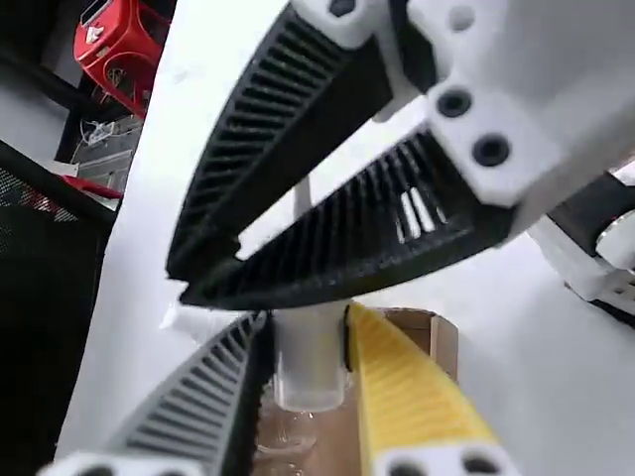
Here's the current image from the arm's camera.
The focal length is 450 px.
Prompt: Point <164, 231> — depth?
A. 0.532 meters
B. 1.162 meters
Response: A. 0.532 meters

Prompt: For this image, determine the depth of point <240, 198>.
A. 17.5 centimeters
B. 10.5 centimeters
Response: B. 10.5 centimeters

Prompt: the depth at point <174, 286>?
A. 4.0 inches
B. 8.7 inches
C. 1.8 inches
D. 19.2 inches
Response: D. 19.2 inches

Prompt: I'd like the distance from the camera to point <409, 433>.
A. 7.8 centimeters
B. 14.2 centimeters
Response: A. 7.8 centimeters

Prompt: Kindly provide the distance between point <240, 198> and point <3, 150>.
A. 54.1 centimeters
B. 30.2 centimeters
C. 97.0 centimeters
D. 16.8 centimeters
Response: A. 54.1 centimeters

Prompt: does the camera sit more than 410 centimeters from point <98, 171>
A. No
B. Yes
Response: A. No

